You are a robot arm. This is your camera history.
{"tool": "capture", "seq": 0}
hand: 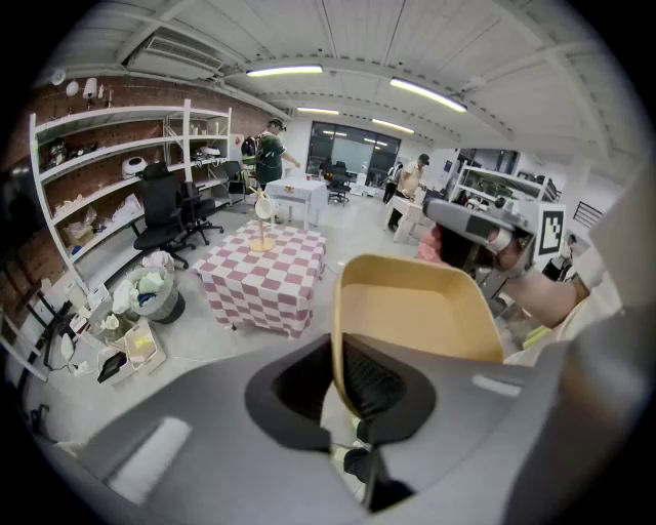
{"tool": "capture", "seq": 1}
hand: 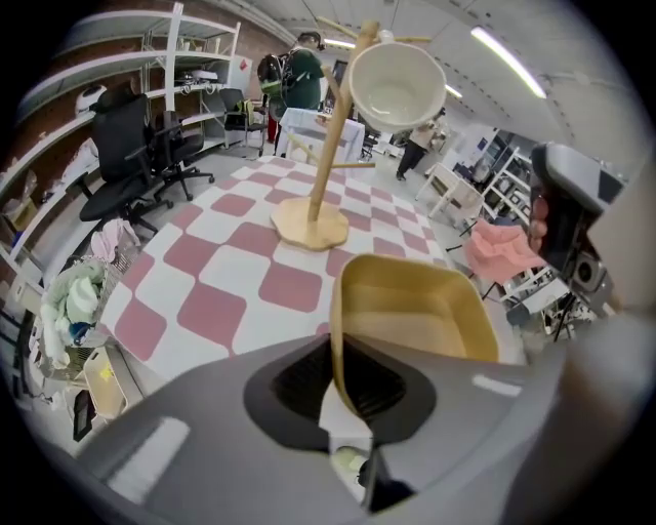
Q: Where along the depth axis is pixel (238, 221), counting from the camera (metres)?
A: That's 0.26 metres.
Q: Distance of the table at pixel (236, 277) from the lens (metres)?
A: It's about 0.20 metres away.
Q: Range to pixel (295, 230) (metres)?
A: Somewhere near 0.27 metres.
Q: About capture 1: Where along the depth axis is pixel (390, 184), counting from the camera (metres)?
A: Roughly 2.56 metres from the viewpoint.
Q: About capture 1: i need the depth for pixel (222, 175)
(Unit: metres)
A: About 1.42 metres.
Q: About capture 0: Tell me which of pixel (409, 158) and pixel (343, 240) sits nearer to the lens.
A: Pixel (343, 240) is closest.
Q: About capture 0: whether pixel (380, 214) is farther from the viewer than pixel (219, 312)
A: yes
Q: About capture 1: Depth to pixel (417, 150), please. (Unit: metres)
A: That's 2.40 metres.
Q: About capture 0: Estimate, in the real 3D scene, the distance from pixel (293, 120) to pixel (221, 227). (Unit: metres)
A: Close to 5.41 metres.
